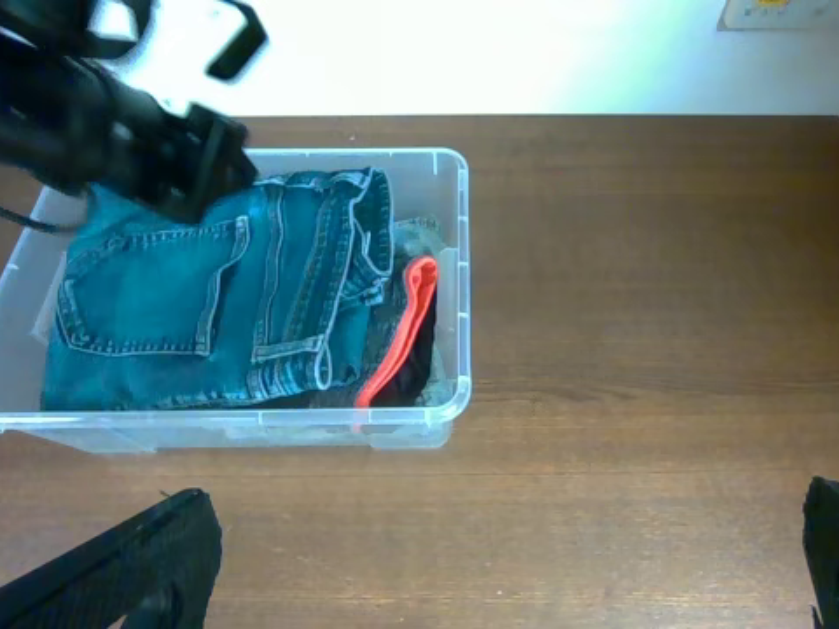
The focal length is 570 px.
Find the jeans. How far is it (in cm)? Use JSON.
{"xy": [215, 308], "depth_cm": 48.4}
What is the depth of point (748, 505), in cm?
52.5
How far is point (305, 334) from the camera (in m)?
0.463
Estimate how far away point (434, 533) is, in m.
0.502
